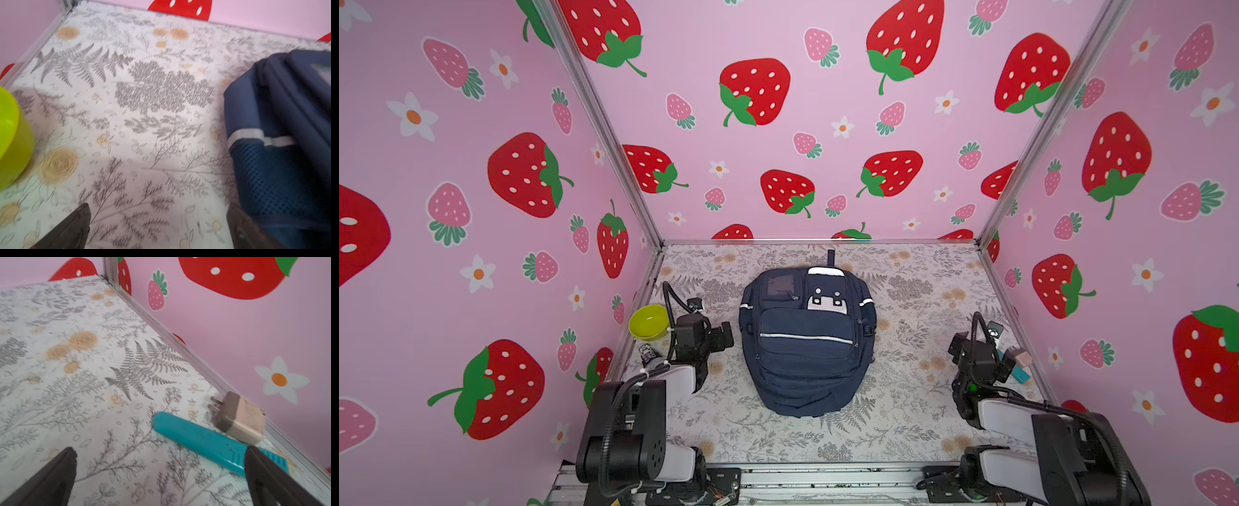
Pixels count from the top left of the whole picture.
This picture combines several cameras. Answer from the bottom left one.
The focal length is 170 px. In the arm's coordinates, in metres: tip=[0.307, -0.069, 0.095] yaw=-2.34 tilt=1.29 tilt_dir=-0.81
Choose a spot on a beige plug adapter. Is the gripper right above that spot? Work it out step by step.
Beige plug adapter: pixel (240, 419)
Going straight down, the gripper lands at: (146, 495)
Error right in the picture ≈ 0.099 m
Error up in the picture ≈ 0.060 m
Picture right, in the arm's axes = (cos(yaw), sin(yaw)) = (cos(-2.34), sin(-2.34)) = (-0.696, -0.718)
Picture up, in the arm's axes = (-sin(yaw), cos(yaw)) = (0.718, -0.696)
Move = error right · picture right + error up · picture up = 0.099 · (-0.696, -0.718) + 0.060 · (0.718, -0.696) = (-0.026, -0.113) m
Goal = tip + move = (0.307, -0.069) + (-0.026, -0.113) = (0.281, -0.182) m
Length of the move = √((-0.026)² + (-0.113)²) = 0.116 m
Lined up (within 0.02 m)? 0.116 ≥ 0.02, so no
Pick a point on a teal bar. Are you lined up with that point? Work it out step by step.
Teal bar: pixel (199, 440)
Going straight down, the gripper lands at: (146, 495)
Error right in the picture ≈ 0.052 m
Error up in the picture ≈ 0.042 m
Picture right, in the arm's axes = (cos(yaw), sin(yaw)) = (cos(-2.34), sin(-2.34)) = (-0.696, -0.718)
Picture up, in the arm's axes = (-sin(yaw), cos(yaw)) = (0.718, -0.696)
Move = error right · picture right + error up · picture up = 0.052 · (-0.696, -0.718) + 0.042 · (0.718, -0.696) = (-0.006, -0.067) m
Goal = tip + move = (0.307, -0.069) + (-0.006, -0.067) = (0.301, -0.136) m
Length of the move = √((-0.006)² + (-0.067)²) = 0.067 m
Lined up (within 0.02 m)? 0.067 ≥ 0.02, so no
